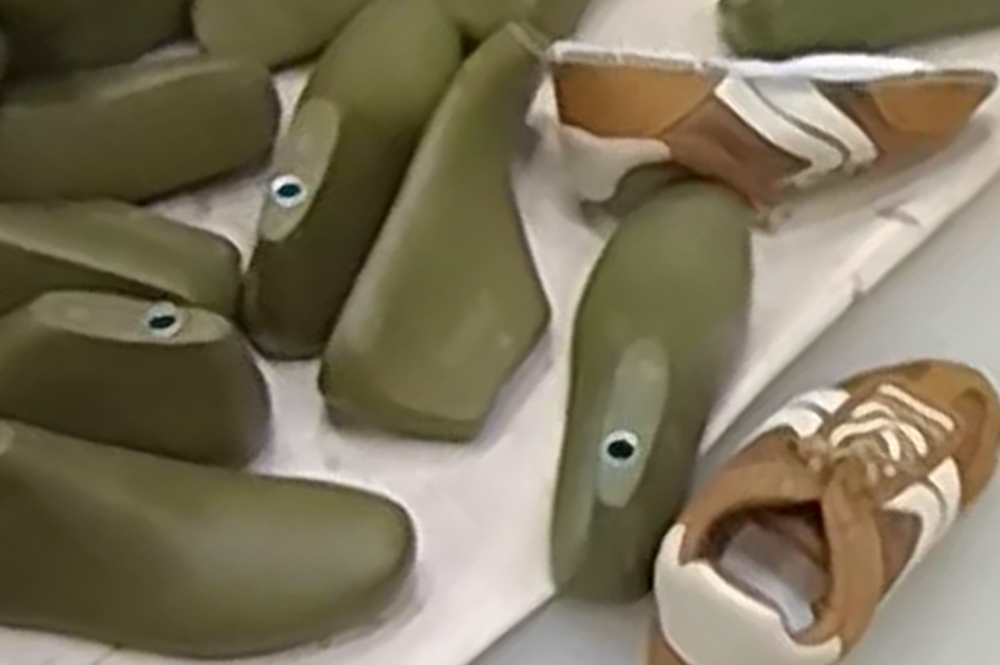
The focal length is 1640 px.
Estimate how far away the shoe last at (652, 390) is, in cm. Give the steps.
Endpoints: (709, 182), (572, 597)
True size ≈ 19.8 cm
Apparent size = sqrt((709 - 572)^2 + (597 - 182)^2) = 437 px
Depth = focal length * true size / apparent size = 1640 * 19.8 / 437 = 74.3 cm
